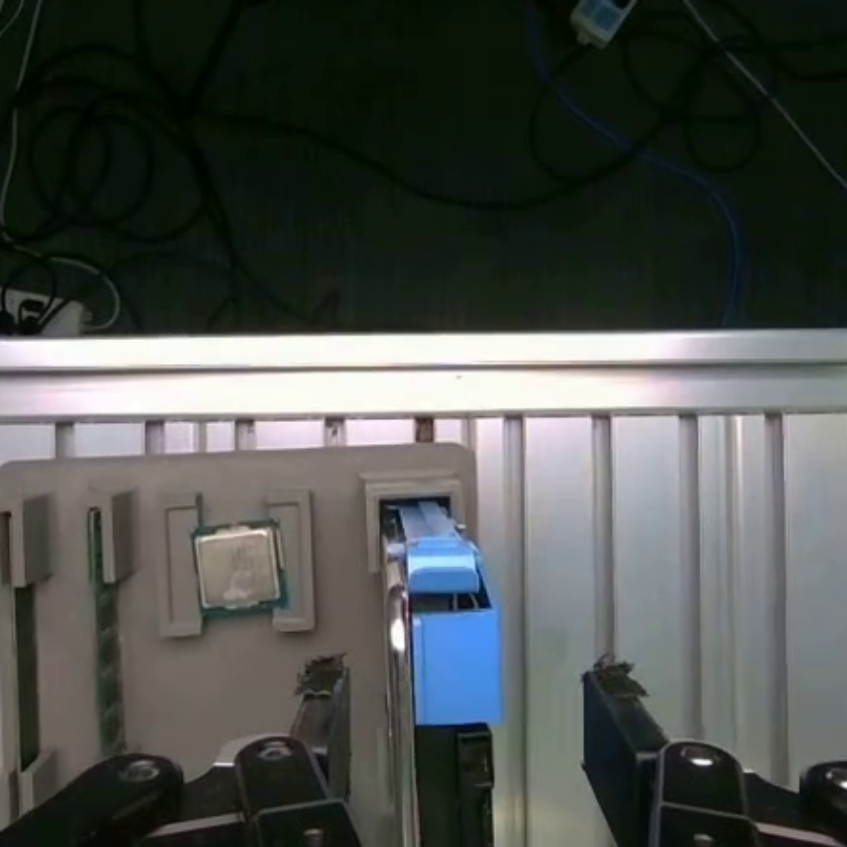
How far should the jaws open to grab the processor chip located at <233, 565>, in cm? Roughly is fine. 3 cm
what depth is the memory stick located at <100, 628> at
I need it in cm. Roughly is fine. 30 cm
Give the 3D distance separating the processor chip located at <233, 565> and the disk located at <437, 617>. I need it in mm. 158 mm
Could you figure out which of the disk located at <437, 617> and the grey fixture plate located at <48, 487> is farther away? The grey fixture plate
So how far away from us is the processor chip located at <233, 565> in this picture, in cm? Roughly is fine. 31 cm
